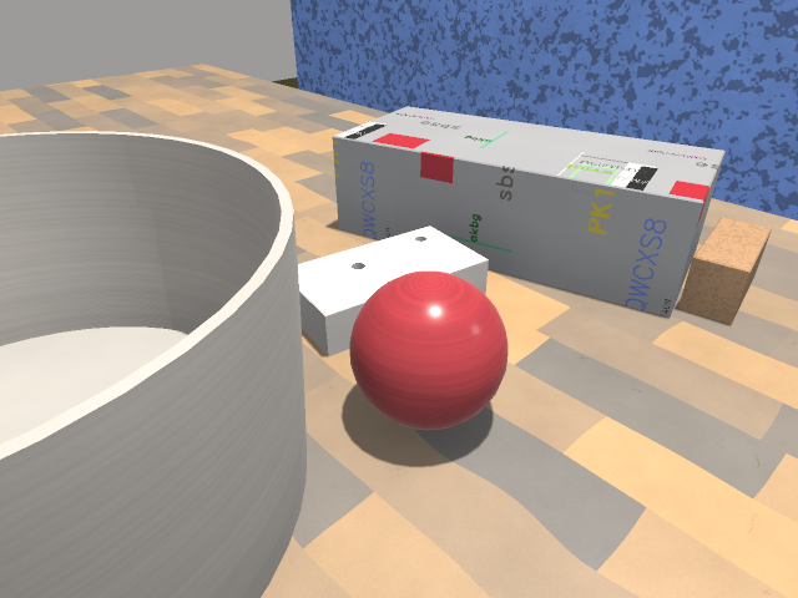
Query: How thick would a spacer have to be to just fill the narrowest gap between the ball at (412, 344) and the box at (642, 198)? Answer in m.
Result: roughly 0.101 meters
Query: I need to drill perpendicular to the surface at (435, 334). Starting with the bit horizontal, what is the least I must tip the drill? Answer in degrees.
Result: roughly 45 degrees
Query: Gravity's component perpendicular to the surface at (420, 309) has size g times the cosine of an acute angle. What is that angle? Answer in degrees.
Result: roughly 26 degrees
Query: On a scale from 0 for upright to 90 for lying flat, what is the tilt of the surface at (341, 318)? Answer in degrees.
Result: roughly 1 degree
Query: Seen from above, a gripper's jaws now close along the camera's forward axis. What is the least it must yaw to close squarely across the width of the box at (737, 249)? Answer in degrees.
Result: roughly 53 degrees
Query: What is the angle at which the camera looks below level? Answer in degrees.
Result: roughly 32 degrees
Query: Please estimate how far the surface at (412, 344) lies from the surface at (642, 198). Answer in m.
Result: roughly 0.166 meters
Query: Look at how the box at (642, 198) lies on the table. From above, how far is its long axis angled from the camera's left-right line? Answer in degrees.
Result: roughly 32 degrees
